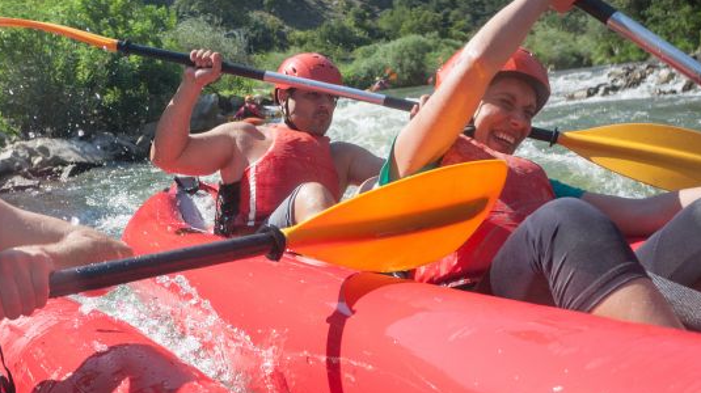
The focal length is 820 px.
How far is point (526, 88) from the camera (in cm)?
174.9
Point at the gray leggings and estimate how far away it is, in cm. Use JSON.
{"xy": [608, 261], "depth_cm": 123.8}
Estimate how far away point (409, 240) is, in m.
1.455
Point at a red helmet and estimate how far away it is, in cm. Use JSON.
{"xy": [512, 67], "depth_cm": 170.3}
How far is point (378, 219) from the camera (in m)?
1.431
